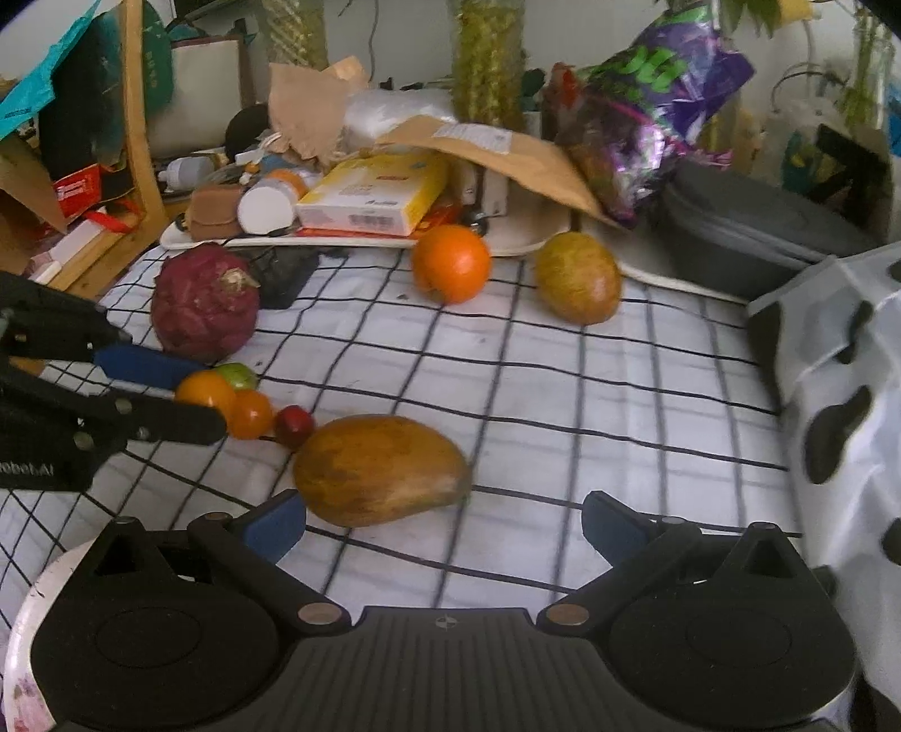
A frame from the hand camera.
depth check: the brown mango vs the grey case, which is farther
the grey case

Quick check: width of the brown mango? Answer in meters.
around 0.046 metres

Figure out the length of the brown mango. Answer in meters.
around 0.073 metres

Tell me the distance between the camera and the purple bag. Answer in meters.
around 0.245 metres

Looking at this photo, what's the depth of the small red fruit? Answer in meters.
around 0.204 metres

